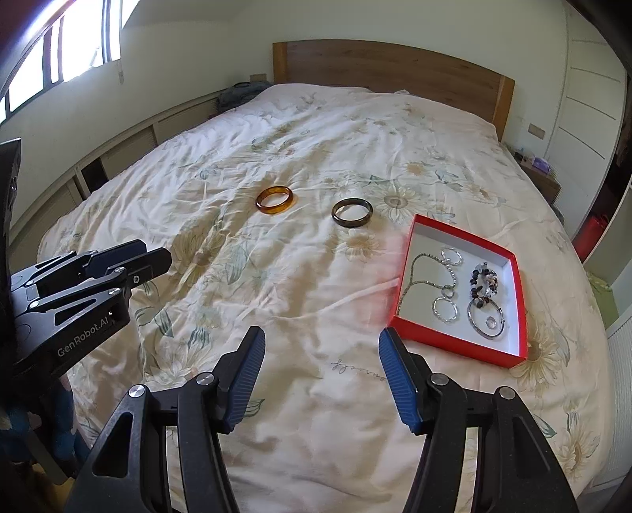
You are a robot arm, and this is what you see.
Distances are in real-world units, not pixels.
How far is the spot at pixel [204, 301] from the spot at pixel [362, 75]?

Just about 187.2 cm.

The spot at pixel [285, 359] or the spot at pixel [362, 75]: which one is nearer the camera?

The spot at pixel [285, 359] is closer.

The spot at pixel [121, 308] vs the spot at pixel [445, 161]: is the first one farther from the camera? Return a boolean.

False

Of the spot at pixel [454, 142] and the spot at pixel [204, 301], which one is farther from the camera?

The spot at pixel [454, 142].

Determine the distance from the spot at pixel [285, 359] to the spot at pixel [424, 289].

Straight line: 21.5 cm.

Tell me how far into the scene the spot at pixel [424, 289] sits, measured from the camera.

I'd say 33.0 cm.

